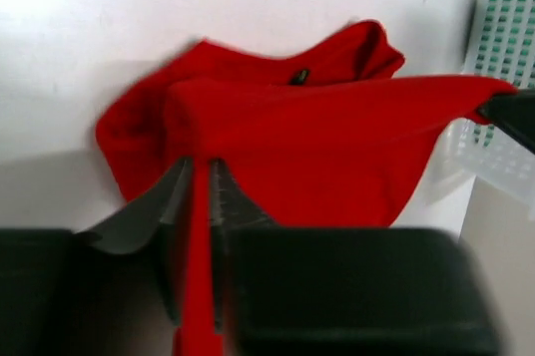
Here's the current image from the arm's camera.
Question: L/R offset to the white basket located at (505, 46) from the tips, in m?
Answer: Right by 0.312 m

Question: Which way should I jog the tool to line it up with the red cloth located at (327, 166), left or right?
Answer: Right

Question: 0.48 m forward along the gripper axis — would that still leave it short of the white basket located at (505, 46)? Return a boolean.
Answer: False

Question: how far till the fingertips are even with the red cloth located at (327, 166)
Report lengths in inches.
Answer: 3.0 in

